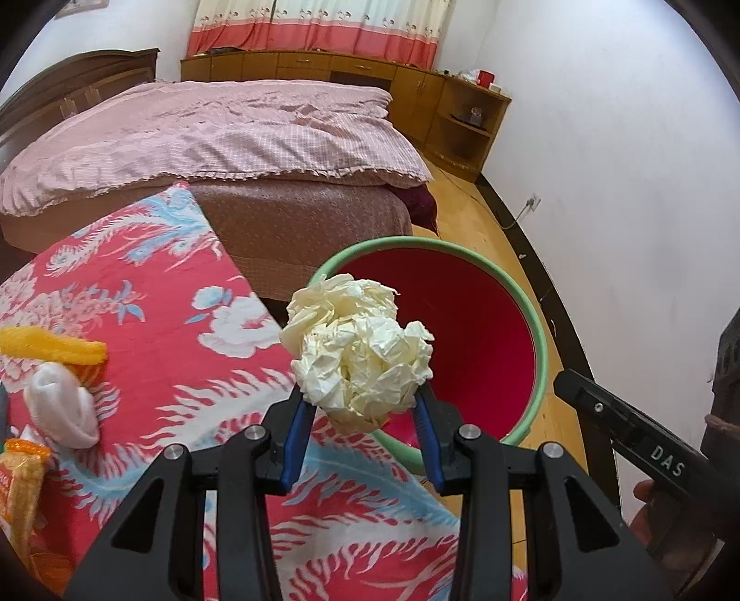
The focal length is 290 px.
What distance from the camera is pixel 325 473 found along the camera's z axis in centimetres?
13.1

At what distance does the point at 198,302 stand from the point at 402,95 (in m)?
2.752

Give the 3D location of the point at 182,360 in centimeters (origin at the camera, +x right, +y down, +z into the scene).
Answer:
(-11.9, 3.5, 15.3)

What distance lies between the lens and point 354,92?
1.261 m

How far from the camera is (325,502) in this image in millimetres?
120

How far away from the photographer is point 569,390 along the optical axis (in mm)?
132

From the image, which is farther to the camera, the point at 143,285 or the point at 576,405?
the point at 143,285

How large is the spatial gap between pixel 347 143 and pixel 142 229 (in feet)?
1.490

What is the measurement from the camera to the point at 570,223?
3.385ft

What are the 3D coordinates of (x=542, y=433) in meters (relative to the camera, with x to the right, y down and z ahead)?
(0.586, 0.425, 0.747)

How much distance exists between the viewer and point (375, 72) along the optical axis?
1996 millimetres

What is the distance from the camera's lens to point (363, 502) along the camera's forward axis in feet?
0.404

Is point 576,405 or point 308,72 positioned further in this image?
point 308,72

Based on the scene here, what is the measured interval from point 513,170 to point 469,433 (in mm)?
1946

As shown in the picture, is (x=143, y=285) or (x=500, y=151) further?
(x=500, y=151)

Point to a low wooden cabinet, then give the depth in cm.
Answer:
(296, 69), 193.6 cm

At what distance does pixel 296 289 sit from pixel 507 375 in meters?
0.505

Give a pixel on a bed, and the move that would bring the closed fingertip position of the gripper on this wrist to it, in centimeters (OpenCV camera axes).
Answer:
(222,138), offset (-34.0, -43.0, 39.1)

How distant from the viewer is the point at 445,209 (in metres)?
1.592
